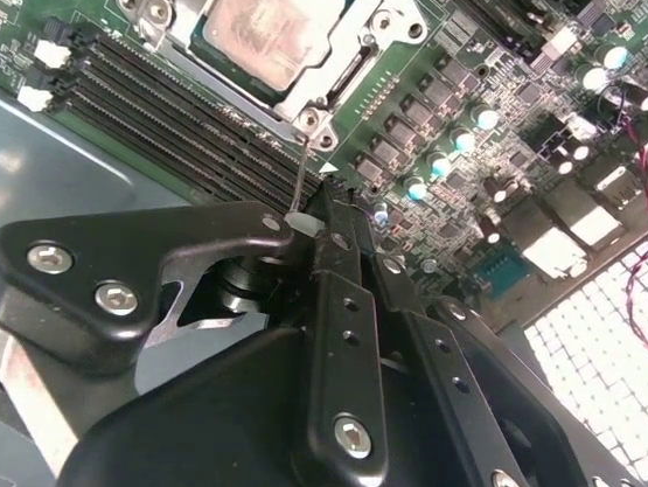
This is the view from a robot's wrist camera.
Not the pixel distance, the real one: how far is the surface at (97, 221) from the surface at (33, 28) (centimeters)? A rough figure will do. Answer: 14 centimetres.
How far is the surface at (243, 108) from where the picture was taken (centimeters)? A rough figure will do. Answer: 19 centimetres.
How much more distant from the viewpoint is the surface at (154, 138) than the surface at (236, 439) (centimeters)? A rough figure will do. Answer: 14 centimetres.
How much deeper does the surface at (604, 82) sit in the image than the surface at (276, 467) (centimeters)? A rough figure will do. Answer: 12 centimetres.
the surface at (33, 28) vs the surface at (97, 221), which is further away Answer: The surface at (33, 28).
